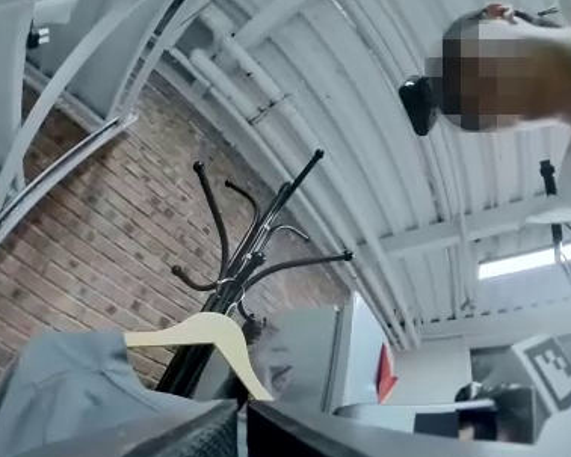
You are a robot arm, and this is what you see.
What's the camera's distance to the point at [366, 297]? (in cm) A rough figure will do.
233 centimetres
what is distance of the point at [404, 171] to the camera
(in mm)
1820 millimetres
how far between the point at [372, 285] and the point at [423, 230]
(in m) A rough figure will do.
0.71 metres
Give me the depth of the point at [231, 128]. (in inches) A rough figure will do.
60 inches
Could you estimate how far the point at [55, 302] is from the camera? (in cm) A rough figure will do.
45 centimetres
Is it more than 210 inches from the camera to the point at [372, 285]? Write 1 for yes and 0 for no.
0
